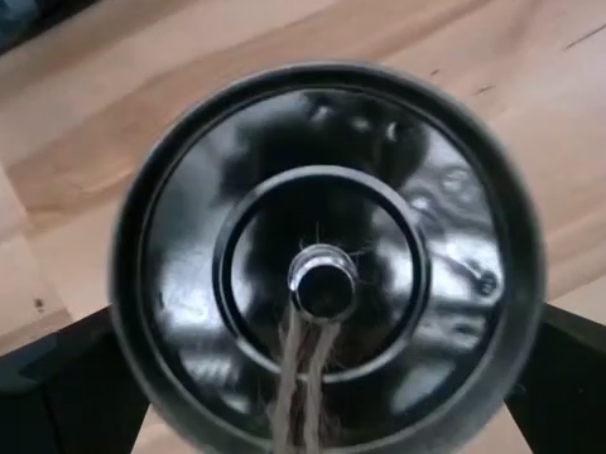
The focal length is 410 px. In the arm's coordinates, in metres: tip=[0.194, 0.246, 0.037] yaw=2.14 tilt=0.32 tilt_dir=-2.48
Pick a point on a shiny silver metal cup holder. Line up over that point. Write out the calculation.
Shiny silver metal cup holder: at (322, 252)
Spot straight below the gripper: (325, 302)
Gap right in the image ≈ -0.002 m
Gap up in the image ≈ 0.017 m
Image right, in the arm's axes = (cos(yaw), sin(yaw)) = (cos(2.14), sin(2.14)) = (-0.539, 0.842)
Image up, in the arm's axes = (-sin(yaw), cos(yaw)) = (-0.842, -0.539)
Move = gap right · image right + gap up · image up = -0.002 · (-0.539, 0.842) + 0.017 · (-0.842, -0.539) = (-0.013, -0.011) m
Goal = tip + move = (0.194, 0.246) + (-0.013, -0.011) = (0.181, 0.235) m
Length of the move = √((-0.013)² + (-0.011)²) = 0.017 m
Lined up to begin with (within 0.02 m)? 0.017 < 0.02, so yes
